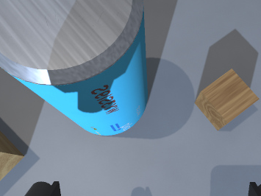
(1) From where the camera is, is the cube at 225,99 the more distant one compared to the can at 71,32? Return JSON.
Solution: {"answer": true}
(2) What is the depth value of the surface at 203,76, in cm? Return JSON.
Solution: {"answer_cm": 21.7}
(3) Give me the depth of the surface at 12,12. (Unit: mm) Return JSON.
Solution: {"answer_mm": 102}
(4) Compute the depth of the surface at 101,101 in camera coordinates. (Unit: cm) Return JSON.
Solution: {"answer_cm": 12.3}
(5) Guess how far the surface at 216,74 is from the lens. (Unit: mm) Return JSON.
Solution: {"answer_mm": 217}
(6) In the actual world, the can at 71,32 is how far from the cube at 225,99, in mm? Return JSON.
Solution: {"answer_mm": 124}
